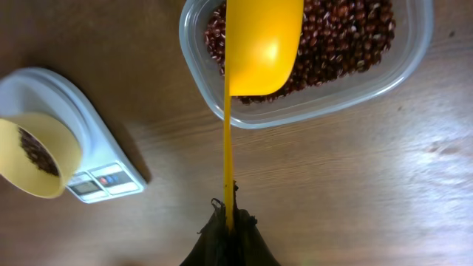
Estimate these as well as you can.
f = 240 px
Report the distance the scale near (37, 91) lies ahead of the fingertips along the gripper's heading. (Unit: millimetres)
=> Close to 221mm.
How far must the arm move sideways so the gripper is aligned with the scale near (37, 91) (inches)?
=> Approximately 9.9in to the left.
